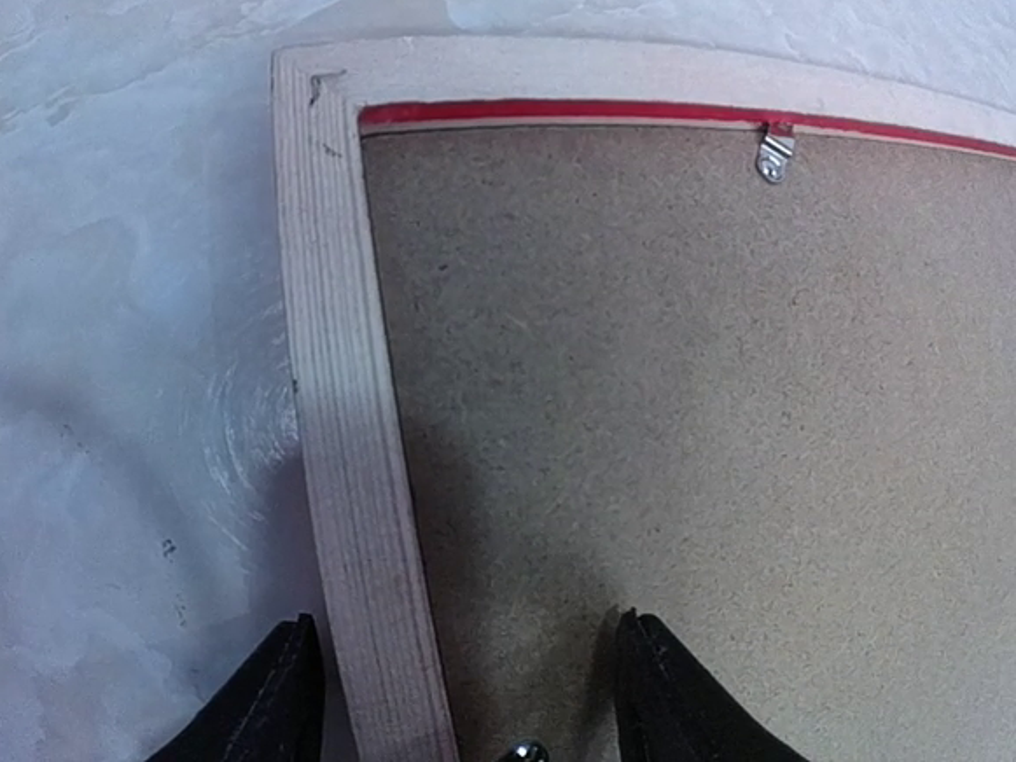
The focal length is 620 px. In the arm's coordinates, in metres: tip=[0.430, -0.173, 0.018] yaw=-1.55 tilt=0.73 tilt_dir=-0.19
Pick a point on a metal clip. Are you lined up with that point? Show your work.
Metal clip: at (777, 149)
Going straight down, the gripper lands at: (464, 648)
Gap right in the picture ≈ 0.076 m
Gap up in the picture ≈ 0.100 m
Picture right, in the arm's axes = (cos(yaw), sin(yaw)) = (cos(-1.55), sin(-1.55)) = (0.021, -1.000)
Picture up, in the arm's axes = (-sin(yaw), cos(yaw)) = (1.000, 0.021)
Move = gap right × picture right + gap up × picture up = 0.076 × (0.021, -1.000) + 0.100 × (1.000, 0.021) = (0.102, -0.074) m
Goal = tip + move = (0.430, -0.173) + (0.102, -0.074) = (0.532, -0.247) m
Length of the move = √(0.102² + (-0.074)²) = 0.126 m
Lined up (within 0.02 m)? 0.126 ≥ 0.02, so no
